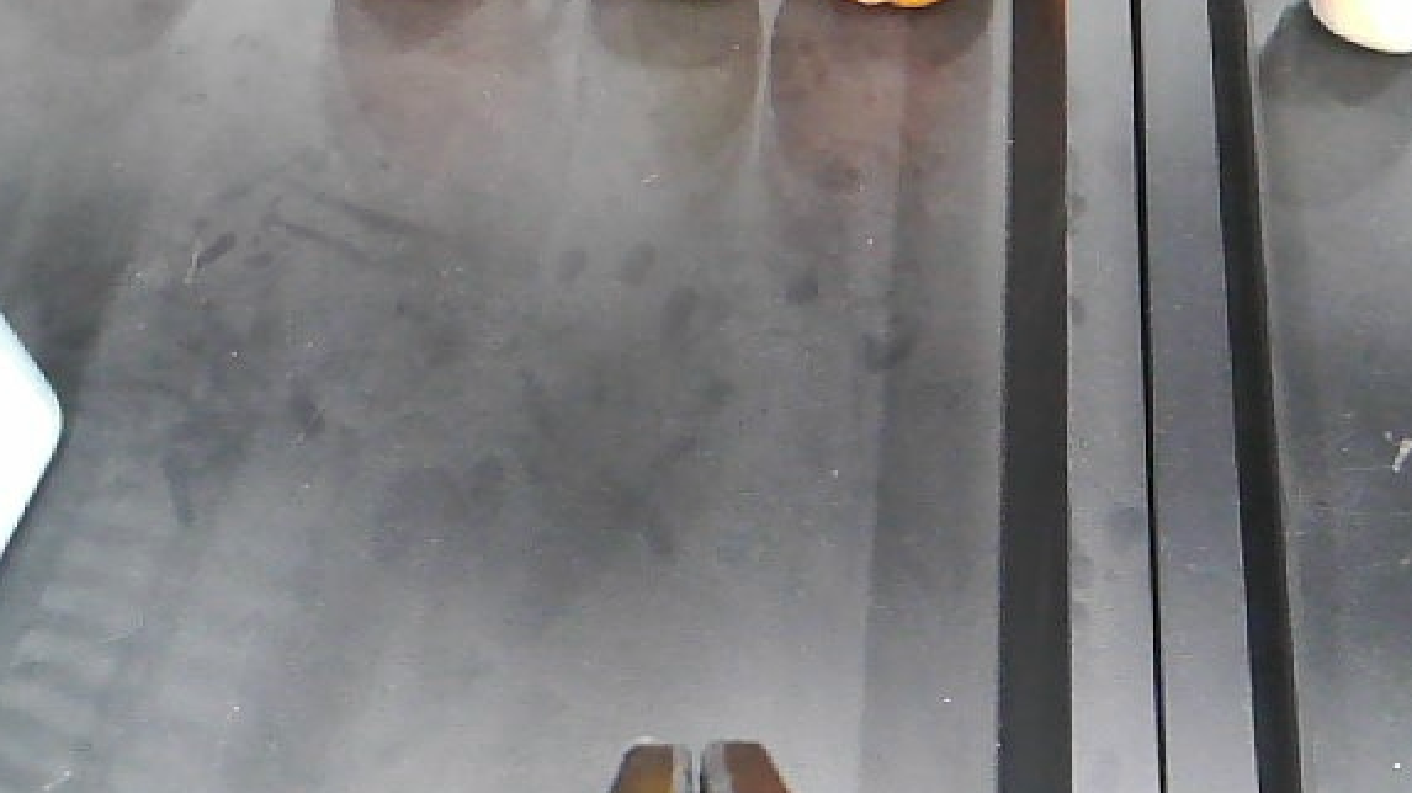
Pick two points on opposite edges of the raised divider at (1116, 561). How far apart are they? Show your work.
Real size ~ 2.2 cm
Opposite edges: (1070, 563), (1149, 560)
Apparent size = sqrt((1149 - 1070)**2 + (563 - 560)**2) = 79 px
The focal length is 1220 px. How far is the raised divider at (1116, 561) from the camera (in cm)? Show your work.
Distance from the camera = focal length * real size / apparent size = 1220 * 2.2 / 79 = 34.0 cm
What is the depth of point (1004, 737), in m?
0.39
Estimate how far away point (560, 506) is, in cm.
42.7
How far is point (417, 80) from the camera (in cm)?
51.1
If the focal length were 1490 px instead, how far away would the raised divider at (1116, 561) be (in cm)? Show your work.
Distance from the camera = focal length * real size / apparent size = 1490 * 2.2 / 79 = 41.5 cm
